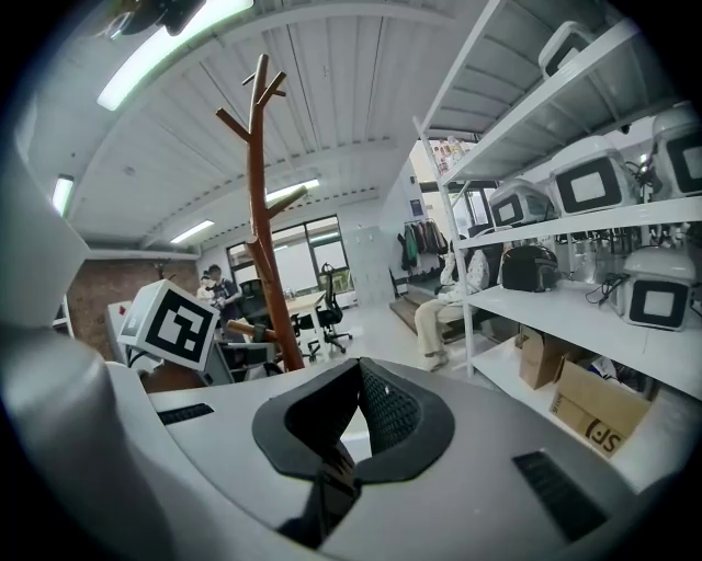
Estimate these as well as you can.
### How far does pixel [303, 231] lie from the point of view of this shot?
13.2 feet

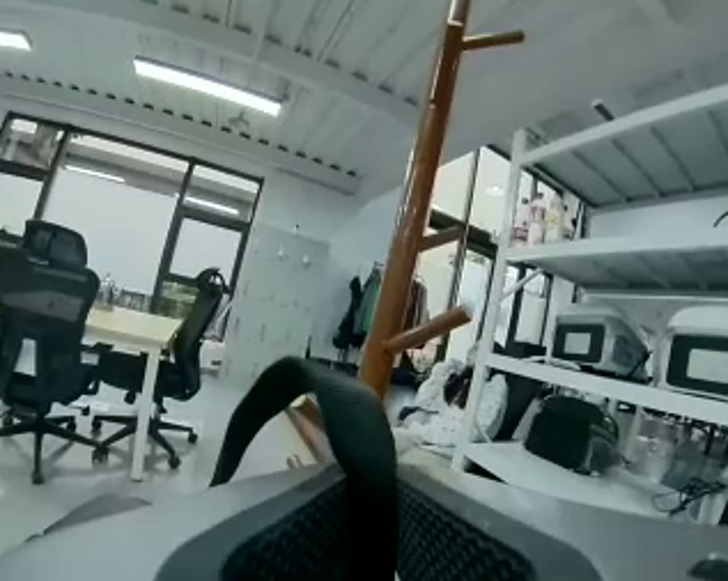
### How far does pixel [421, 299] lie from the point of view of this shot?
14.1 feet

